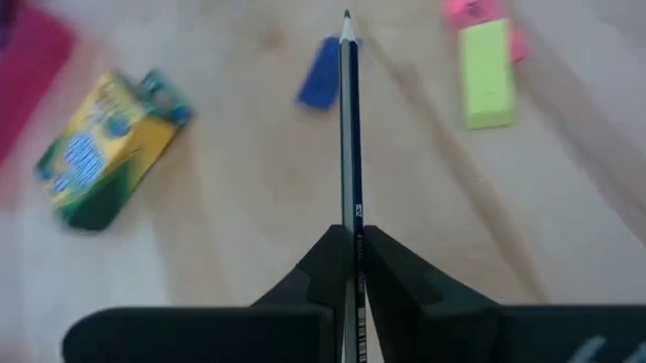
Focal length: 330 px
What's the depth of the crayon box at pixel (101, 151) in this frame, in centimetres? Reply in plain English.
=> It's 22 cm away.
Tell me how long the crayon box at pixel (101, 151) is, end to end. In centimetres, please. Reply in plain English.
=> 12 cm.
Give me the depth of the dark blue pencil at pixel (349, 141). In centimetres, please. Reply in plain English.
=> About 11 cm from the camera.
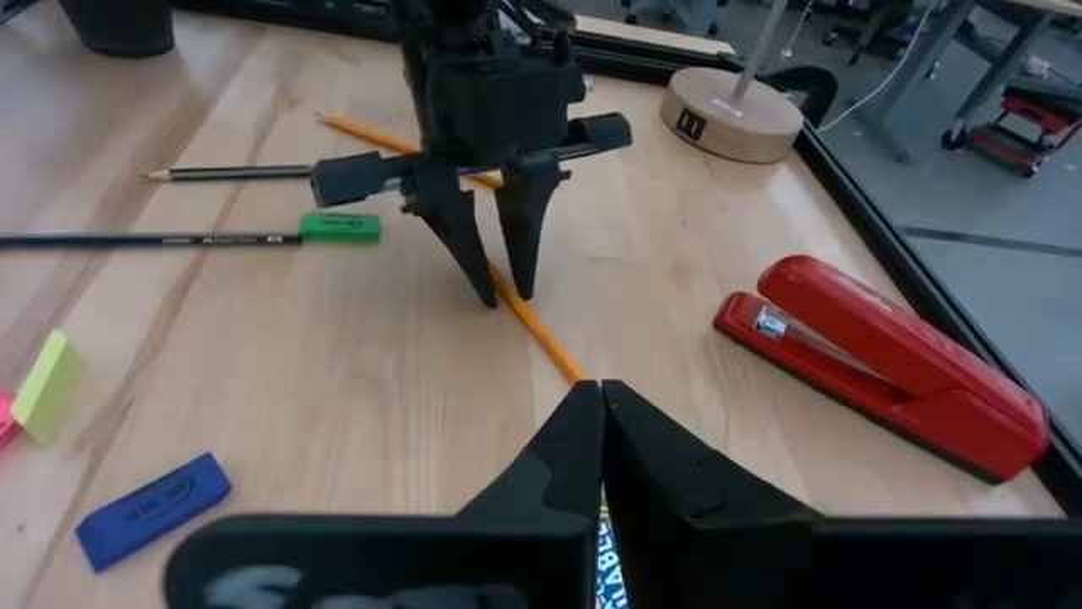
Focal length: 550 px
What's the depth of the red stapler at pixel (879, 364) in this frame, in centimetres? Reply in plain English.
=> It's 31 cm away.
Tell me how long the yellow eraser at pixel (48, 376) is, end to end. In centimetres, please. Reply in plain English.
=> 4 cm.
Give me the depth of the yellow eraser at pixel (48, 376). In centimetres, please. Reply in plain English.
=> About 23 cm from the camera.
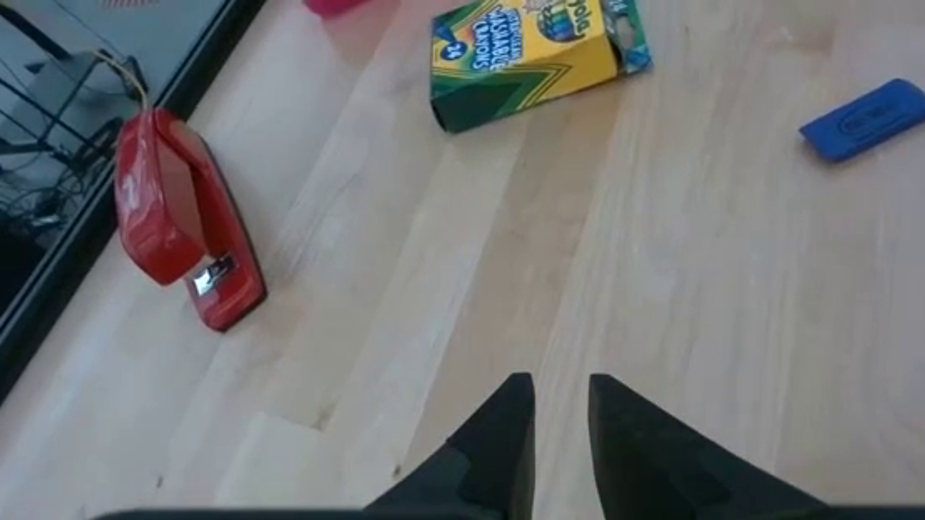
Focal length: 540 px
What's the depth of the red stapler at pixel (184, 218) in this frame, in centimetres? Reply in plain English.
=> It's 28 cm away.
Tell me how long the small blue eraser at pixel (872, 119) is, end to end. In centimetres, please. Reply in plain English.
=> 5 cm.
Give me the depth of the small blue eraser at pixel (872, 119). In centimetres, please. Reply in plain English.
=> About 22 cm from the camera.
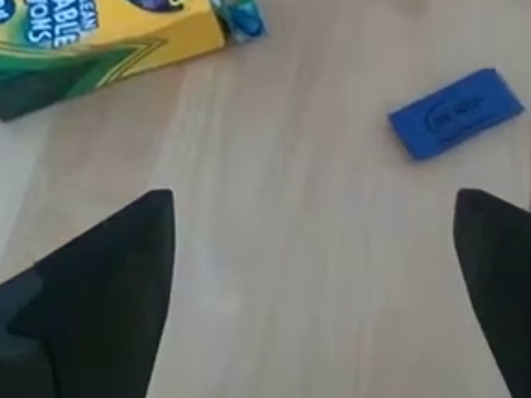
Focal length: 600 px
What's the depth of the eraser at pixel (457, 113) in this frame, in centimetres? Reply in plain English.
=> It's 23 cm away.
